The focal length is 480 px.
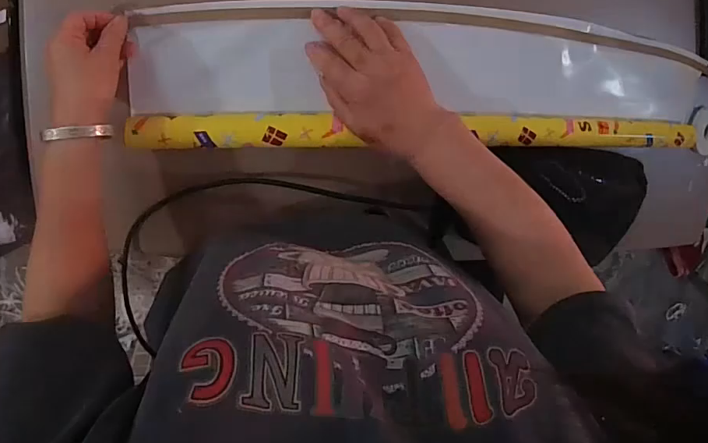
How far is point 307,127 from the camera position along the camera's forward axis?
1.417 ft

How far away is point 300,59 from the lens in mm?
423

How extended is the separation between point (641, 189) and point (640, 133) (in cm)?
6.7

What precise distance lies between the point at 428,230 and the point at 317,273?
0.22m

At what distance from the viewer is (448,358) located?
24.5cm

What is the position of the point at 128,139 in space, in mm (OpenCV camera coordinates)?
(-207, -74, 403)

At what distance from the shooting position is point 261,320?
0.24 m

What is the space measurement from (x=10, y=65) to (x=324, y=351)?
0.42 meters

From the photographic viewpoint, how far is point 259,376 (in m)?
0.22

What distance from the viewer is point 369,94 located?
39.7 centimetres

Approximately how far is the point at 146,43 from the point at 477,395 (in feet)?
1.31

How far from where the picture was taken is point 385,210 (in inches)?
19.11

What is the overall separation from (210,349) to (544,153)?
40.9 centimetres

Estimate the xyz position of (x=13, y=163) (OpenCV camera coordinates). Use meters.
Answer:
(-0.361, -0.055, 0.415)

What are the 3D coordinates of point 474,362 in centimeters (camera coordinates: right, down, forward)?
(6.6, 7.3, 24.0)

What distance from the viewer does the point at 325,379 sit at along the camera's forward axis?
8.85 inches

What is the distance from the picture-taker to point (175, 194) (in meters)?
0.45
